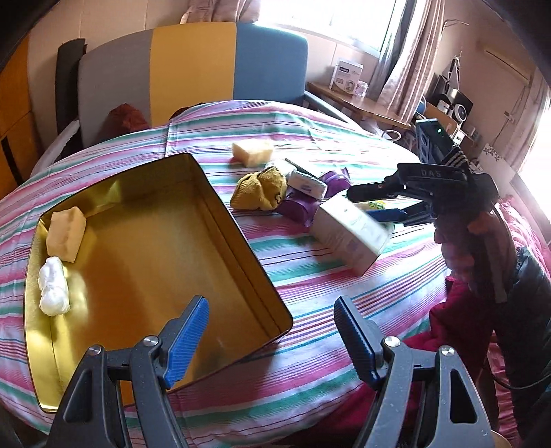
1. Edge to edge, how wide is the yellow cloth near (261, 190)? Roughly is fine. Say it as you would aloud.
Three inches
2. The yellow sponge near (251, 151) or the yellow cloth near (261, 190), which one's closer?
The yellow cloth
